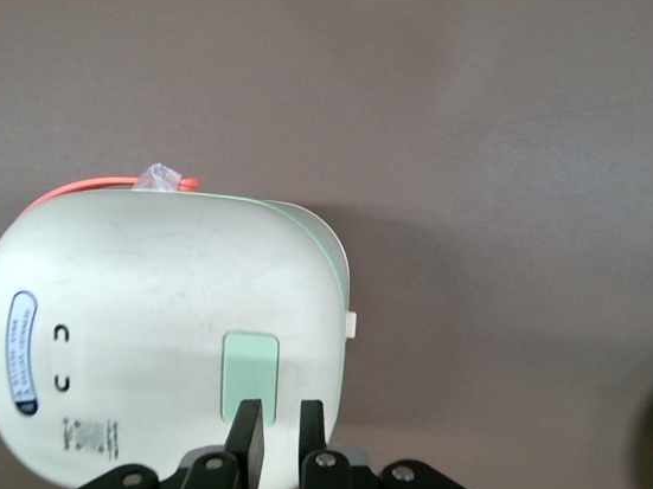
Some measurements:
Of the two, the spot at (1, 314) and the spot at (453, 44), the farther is the spot at (453, 44).
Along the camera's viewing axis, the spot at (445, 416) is 383 mm out.
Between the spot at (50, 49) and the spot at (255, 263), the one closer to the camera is the spot at (255, 263).
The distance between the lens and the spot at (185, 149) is 388 mm.
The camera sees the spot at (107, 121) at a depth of 394 mm.
